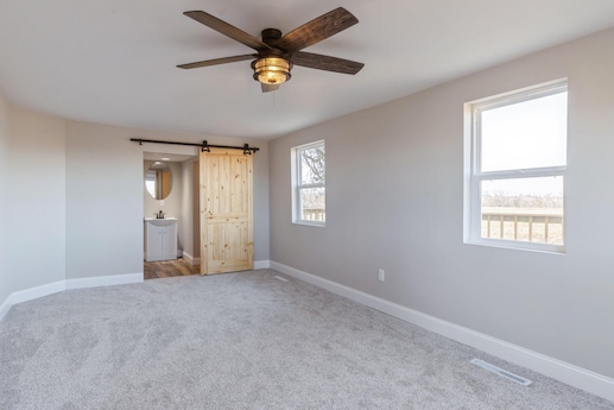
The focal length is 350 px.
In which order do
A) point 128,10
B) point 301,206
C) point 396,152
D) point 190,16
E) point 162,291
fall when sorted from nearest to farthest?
point 190,16
point 128,10
point 396,152
point 162,291
point 301,206

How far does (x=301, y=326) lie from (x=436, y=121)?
2355 mm

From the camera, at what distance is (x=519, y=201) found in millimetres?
2909

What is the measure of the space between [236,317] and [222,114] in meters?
2.45

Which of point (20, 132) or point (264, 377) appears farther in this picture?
point (20, 132)

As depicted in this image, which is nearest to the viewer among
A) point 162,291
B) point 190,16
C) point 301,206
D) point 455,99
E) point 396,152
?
point 190,16

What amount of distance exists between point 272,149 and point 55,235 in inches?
138

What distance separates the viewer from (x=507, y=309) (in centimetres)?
287

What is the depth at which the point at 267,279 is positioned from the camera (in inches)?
214

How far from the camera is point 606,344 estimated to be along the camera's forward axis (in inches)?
93.3

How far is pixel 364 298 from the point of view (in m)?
4.24

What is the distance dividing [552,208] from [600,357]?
1014mm

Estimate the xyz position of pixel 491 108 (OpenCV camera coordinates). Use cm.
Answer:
(157, -82, 313)

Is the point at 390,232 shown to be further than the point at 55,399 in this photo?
Yes

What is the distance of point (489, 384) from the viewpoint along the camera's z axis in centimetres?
247

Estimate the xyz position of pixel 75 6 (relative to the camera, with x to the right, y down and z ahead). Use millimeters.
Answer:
(-1314, -1124, 1952)

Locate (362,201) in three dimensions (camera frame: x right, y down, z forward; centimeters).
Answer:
(66, -4, 429)

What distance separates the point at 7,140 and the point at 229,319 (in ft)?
10.5

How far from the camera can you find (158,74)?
3.00 meters

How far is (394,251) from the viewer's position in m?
3.86

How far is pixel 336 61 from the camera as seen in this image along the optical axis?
2.27 metres

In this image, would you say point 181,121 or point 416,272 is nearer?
point 416,272

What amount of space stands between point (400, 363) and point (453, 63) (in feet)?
7.80
